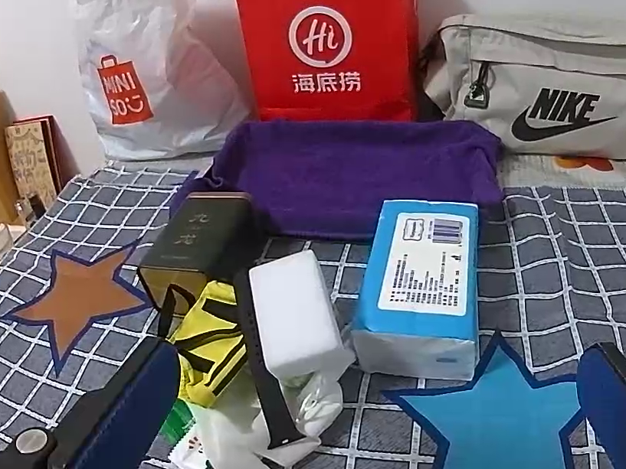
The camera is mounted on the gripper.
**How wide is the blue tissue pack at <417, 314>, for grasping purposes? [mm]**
87 mm

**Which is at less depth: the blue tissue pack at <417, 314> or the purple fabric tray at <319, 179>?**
The blue tissue pack

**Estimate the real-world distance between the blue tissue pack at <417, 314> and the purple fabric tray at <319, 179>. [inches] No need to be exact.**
12 in

